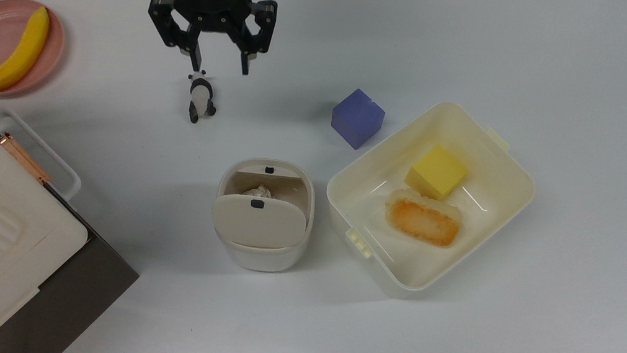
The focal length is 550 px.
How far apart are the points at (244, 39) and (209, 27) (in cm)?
4.1
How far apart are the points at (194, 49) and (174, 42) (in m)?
0.03
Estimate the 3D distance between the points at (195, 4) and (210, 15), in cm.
4.6
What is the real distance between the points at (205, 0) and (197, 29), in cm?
6.8
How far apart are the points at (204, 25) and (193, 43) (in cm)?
3.4
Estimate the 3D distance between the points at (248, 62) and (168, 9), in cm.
11.4
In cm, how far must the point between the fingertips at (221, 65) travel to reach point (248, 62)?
4.0
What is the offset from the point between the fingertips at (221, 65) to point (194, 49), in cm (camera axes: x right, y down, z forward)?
-2.8, -1.4, -2.9
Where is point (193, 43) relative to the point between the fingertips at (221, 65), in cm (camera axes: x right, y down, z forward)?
-2.6, -1.8, -4.8
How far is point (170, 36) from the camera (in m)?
0.64
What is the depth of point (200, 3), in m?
0.56
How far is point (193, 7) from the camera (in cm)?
56.8
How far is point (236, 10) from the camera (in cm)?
60.0
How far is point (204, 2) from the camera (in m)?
0.56
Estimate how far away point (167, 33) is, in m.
0.64
